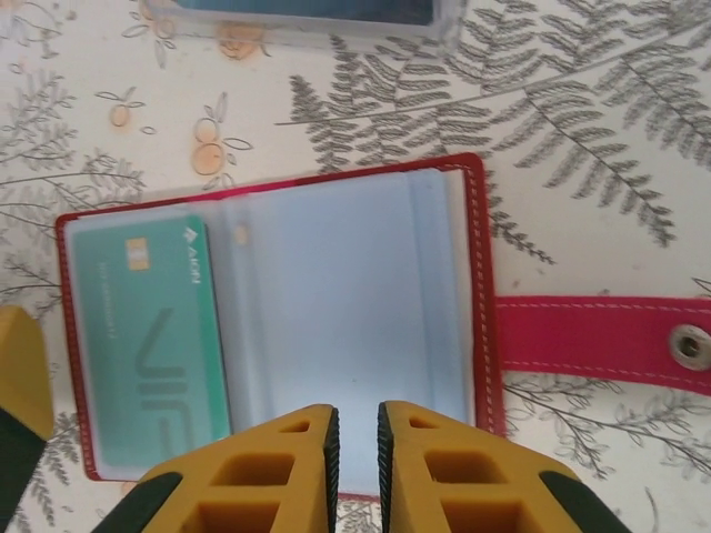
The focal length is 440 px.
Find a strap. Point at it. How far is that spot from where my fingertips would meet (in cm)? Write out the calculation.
Where the fingertips would meet: at (359, 425), depth ≈ 9.4 cm
Strap: at (608, 338), depth ≈ 11.7 cm
Forward = object depth - fingertip depth = 11.7 - 9.4 = 2.3 cm
Right of the fingertips ≈ 6.7 cm
Down from the fingertips ≈ -1.5 cm
Straight-line distance = sqrt(forward^2 + right^2 + down^2) = sqrt(2.3^2 + 6.7^2 + (-1.5)^2) = 7.2 cm
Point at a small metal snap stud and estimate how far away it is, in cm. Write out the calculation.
Pixel: (690, 343)
Opposite edges: (689, 325), (689, 369)
Span in pixels = 369 - 325 = 44 px
Physical span ≈ 1.1 cm
Depth = focal length * physical span / span in pixels = 440 * 1.1 / 44 = 11.0 cm
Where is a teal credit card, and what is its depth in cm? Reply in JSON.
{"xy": [141, 277], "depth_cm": 15.0}
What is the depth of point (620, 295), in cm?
11.8
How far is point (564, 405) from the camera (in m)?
0.12
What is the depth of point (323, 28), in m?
0.14
